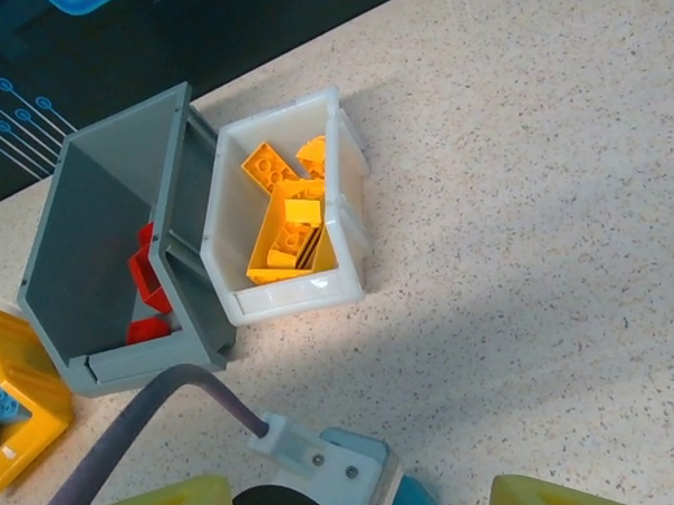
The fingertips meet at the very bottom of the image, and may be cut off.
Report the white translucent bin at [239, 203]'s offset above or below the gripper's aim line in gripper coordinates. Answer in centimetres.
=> down: 4.1 centimetres
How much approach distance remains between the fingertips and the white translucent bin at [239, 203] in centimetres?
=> roughly 37.8 centimetres
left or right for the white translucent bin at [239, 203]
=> left
